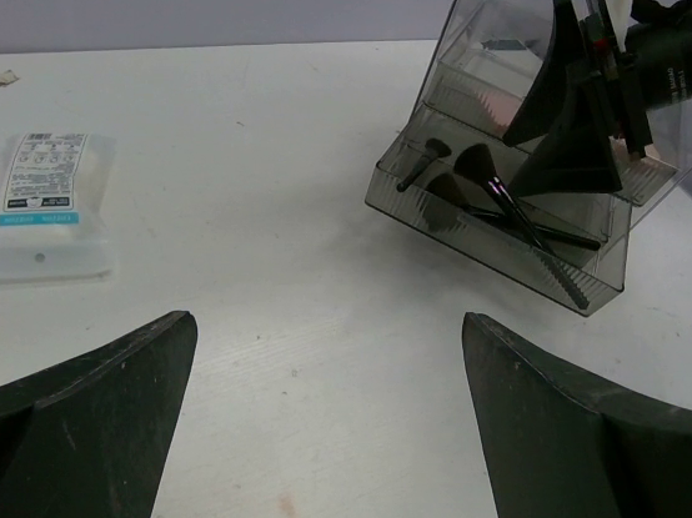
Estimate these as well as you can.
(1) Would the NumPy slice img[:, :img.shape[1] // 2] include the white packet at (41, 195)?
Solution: Yes.
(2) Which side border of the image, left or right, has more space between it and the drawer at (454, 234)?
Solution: Left.
